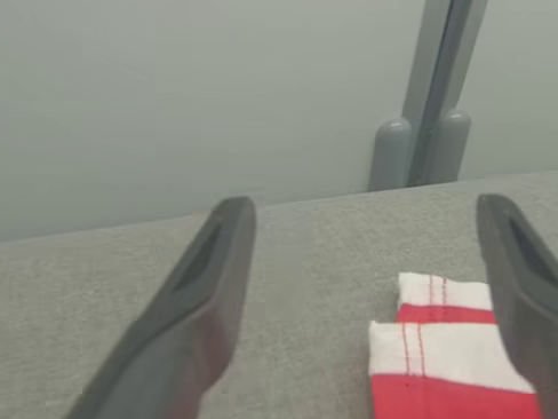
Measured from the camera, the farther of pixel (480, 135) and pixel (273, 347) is pixel (480, 135).
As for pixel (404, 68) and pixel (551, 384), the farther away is pixel (404, 68).
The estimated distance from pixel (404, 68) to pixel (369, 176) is 13 centimeters.
